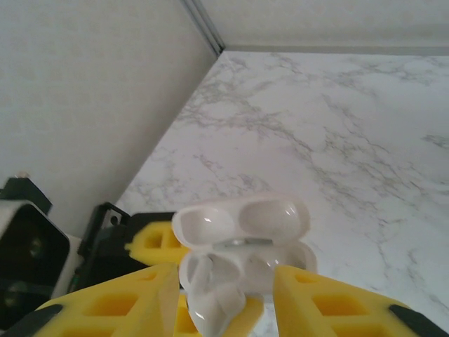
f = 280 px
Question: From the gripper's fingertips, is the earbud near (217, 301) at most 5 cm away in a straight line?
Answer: yes

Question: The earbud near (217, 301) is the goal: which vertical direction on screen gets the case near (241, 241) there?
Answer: down

